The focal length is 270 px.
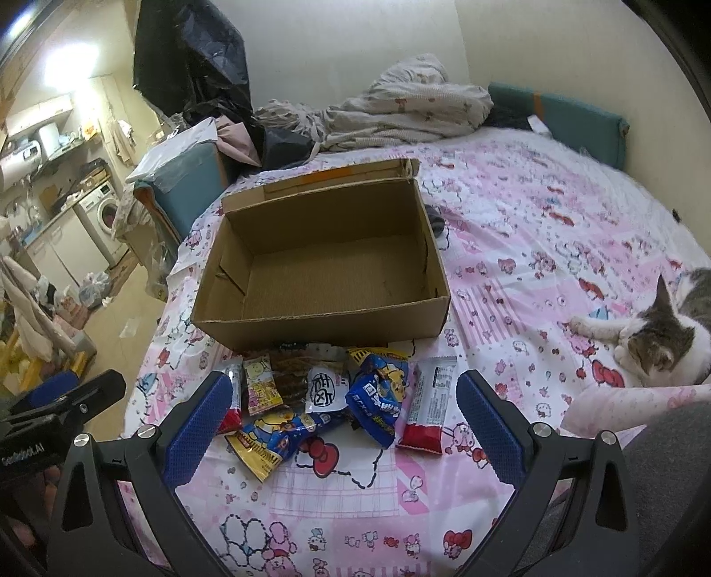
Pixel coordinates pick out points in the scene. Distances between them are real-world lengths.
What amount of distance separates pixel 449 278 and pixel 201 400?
1.184 feet

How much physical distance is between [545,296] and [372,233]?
0.271 m

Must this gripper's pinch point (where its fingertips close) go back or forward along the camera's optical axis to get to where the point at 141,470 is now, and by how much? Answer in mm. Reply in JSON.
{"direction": "back", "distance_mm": 83}

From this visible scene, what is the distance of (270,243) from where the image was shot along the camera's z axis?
0.426 m

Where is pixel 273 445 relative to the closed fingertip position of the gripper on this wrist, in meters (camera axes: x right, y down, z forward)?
(-0.066, 0.100, 0.088)

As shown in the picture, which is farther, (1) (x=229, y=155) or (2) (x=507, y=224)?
(1) (x=229, y=155)

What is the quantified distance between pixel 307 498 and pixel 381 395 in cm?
12.3

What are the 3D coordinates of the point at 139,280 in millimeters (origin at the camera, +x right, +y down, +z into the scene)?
(-1503, -107, 1595)

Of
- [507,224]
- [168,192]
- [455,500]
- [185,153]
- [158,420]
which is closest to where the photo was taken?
[455,500]

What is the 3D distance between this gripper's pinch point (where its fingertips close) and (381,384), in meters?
0.123

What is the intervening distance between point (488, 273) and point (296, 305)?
0.910ft

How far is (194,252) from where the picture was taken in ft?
1.979

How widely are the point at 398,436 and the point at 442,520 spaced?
0.097 meters

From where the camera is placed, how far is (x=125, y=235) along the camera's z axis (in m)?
0.782

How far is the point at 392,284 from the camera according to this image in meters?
0.367

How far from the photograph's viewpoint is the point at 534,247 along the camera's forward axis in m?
0.357

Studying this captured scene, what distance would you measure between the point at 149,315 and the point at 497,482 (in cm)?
163.8

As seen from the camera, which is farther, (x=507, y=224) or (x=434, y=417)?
(x=507, y=224)

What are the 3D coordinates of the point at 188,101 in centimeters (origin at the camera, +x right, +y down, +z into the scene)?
(-73.7, -91.5, 88.9)

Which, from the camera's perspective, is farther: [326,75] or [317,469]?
[326,75]

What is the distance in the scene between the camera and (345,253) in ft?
1.355

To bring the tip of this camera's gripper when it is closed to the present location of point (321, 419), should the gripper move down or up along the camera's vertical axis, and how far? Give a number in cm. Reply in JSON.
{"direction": "down", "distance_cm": 8.0}

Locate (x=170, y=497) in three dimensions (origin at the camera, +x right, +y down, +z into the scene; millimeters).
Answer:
(-42, 49, 42)

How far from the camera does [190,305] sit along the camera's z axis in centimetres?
45.0

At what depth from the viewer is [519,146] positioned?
2.398 ft

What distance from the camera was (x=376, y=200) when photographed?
0.358 metres

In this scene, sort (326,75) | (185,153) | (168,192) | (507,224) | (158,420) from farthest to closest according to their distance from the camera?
(326,75), (185,153), (168,192), (507,224), (158,420)
